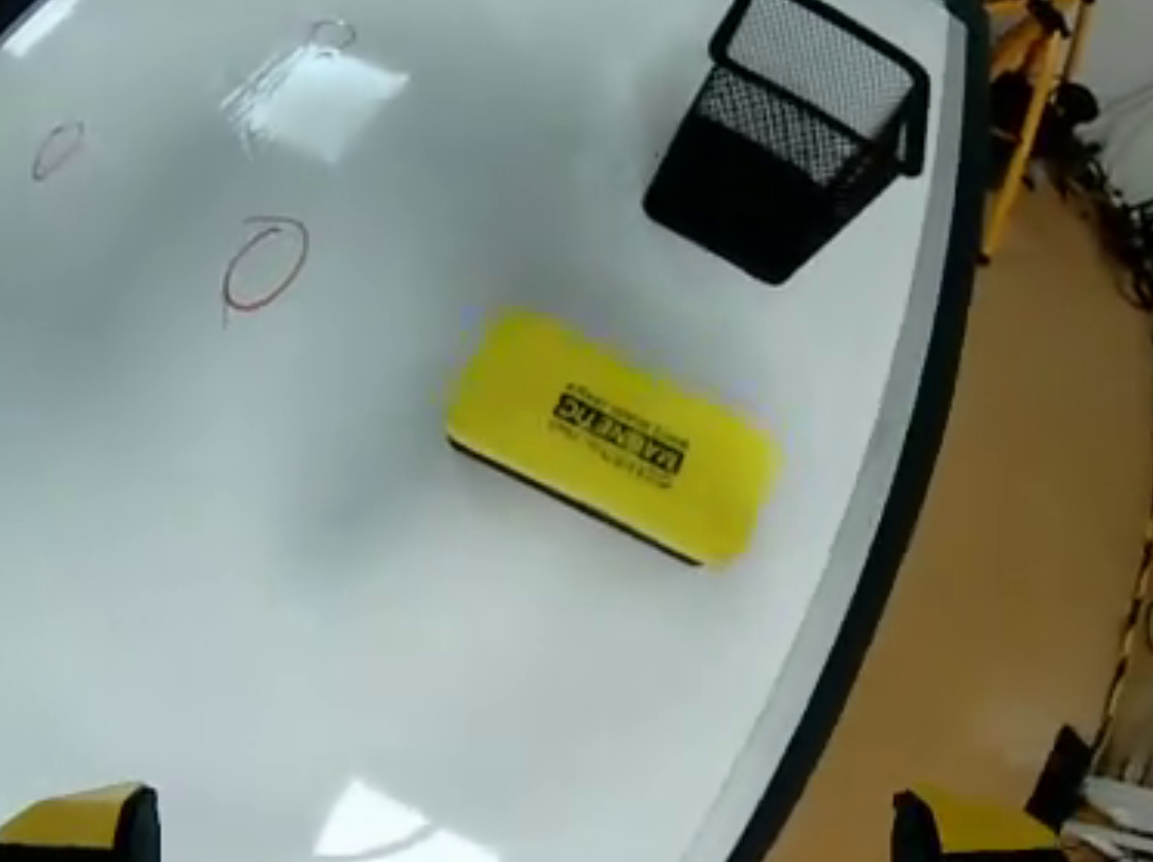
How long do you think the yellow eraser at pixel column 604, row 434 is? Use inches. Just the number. 4.3
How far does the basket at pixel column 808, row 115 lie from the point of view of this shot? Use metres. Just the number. 0.163
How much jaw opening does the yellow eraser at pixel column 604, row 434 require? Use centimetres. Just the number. 5.1
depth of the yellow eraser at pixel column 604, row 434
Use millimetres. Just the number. 210
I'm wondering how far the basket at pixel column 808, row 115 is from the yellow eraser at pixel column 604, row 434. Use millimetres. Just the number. 127
